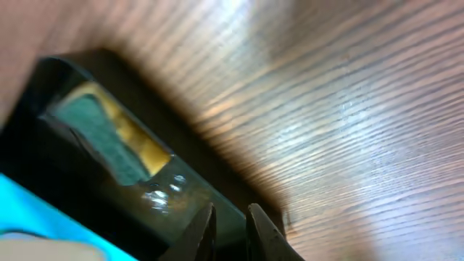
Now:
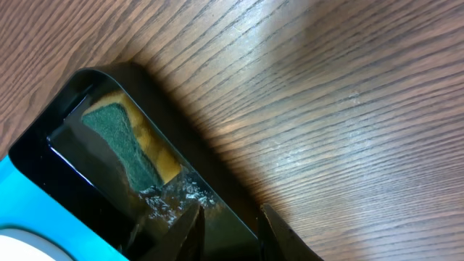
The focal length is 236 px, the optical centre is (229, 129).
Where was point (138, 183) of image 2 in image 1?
[125, 177]
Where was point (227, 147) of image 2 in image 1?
[214, 132]
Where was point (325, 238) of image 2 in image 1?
[325, 217]
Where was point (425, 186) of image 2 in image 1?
[427, 155]
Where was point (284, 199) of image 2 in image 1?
[279, 181]
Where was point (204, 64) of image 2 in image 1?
[180, 43]
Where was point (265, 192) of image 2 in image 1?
[259, 175]
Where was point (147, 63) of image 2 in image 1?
[119, 48]
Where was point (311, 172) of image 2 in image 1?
[305, 150]
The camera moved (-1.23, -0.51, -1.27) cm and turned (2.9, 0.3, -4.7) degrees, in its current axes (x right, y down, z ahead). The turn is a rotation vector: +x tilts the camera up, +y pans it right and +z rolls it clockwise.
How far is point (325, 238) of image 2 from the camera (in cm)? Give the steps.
Same point in image 1: (325, 217)
Lens distortion: small
With the camera's turn undone = (325, 217) rotated by (-2.9, -0.3, 4.7) degrees = (317, 238)
Shift in x = 317 - 325 = -8 px, too small to triangulate
Estimated depth ~ 25.2 cm
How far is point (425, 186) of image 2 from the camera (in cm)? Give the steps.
Same point in image 1: (427, 155)
Lens distortion: small
With the camera's turn undone = (427, 155) rotated by (-2.9, -0.3, 4.7) degrees = (423, 183)
Shift in y = 183 - 186 = -3 px, too small to triangulate
Estimated depth ~ 19.3 cm
